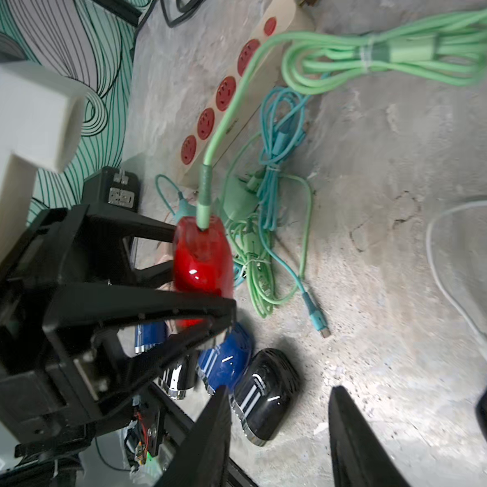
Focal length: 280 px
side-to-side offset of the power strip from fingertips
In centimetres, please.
0.8 cm to the right
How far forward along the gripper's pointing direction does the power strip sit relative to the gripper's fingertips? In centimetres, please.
26.4 cm
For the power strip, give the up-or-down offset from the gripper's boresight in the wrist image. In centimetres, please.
15.0 cm up
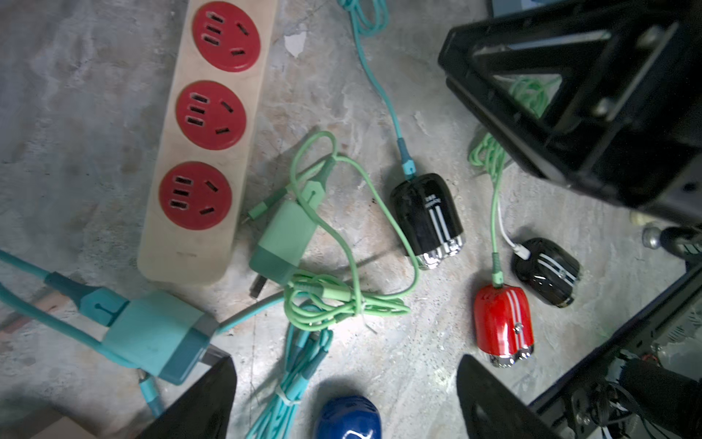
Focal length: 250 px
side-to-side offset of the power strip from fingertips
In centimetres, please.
8.2 cm to the left
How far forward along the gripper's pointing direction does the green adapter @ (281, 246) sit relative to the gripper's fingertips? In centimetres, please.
7.2 cm
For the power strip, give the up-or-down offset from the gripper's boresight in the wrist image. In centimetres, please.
6.7 cm up
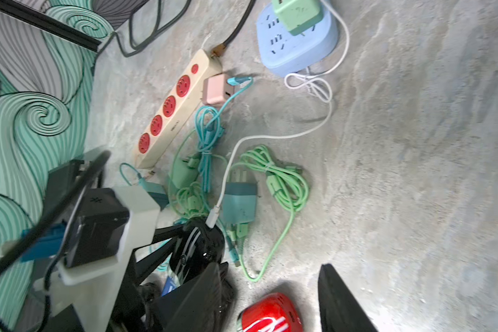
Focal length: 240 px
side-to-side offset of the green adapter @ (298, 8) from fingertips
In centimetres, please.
3.3 cm to the right
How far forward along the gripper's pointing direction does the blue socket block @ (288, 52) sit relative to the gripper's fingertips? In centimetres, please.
24.6 cm
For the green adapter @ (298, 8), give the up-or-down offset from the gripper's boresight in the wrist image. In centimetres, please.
9.6 cm up
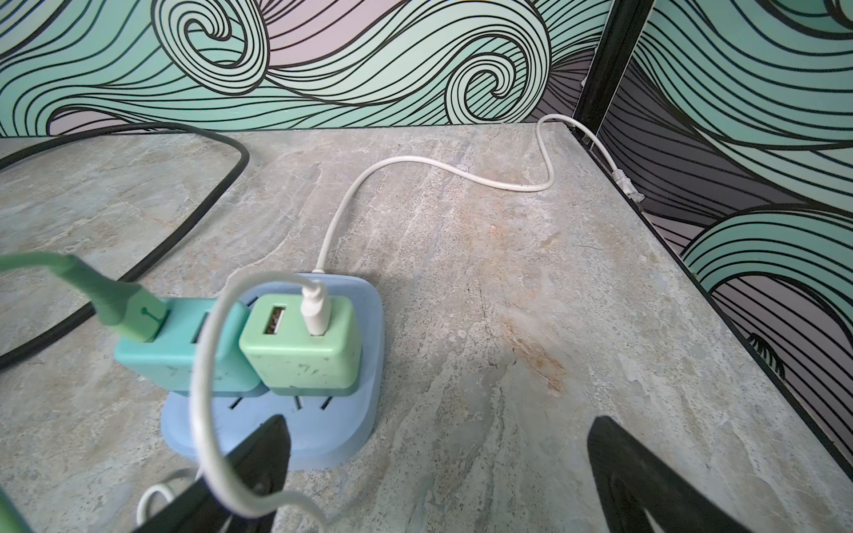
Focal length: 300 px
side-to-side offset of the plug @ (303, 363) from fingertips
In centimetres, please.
5.7 cm to the left
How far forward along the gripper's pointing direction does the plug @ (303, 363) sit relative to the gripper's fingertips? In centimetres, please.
3.5 cm
